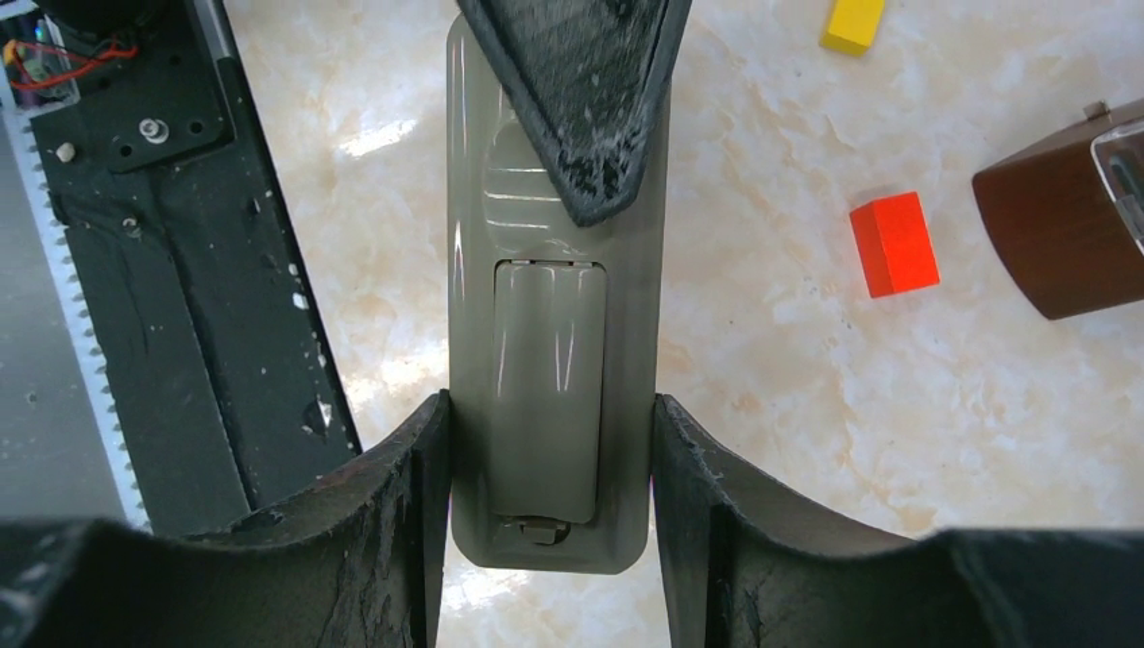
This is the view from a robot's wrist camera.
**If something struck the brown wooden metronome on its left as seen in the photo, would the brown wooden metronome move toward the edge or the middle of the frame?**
the edge

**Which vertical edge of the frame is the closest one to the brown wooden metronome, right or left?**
right

